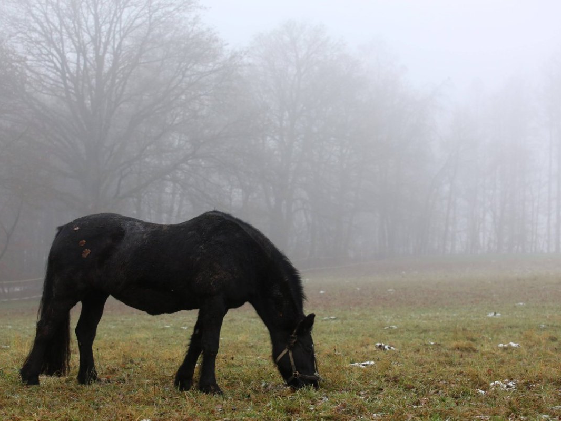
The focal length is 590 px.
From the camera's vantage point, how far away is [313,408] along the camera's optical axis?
590 centimetres

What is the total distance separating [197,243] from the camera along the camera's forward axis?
7395 mm

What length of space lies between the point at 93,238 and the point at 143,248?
28.1 inches

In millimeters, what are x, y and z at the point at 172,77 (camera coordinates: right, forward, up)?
(-6055, 33034, 7471)

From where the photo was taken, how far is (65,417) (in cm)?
563

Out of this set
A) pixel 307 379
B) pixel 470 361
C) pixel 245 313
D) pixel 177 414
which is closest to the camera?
pixel 177 414

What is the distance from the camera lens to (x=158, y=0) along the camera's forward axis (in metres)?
32.9

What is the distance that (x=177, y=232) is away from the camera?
7575 mm

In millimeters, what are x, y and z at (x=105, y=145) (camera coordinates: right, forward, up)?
(-10474, 35286, 3880)

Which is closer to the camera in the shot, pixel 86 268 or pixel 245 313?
pixel 86 268

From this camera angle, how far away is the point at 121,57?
32.7 m

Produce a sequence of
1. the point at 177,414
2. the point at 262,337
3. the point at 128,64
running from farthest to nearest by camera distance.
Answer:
the point at 128,64, the point at 262,337, the point at 177,414

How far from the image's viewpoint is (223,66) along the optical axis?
3294 centimetres

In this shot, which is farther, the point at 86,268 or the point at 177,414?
the point at 86,268

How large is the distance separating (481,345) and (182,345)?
19.0ft

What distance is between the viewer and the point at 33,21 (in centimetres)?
3124

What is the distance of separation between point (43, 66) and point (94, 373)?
27.4m

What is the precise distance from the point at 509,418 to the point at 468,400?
75 centimetres

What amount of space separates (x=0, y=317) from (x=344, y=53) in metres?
37.3

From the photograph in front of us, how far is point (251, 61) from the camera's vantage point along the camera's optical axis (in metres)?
49.4

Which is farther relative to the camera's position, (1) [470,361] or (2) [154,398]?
(1) [470,361]

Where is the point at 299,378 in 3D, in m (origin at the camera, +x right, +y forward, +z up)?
(0.23, 7.09, -2.01)

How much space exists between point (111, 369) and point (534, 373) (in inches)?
229
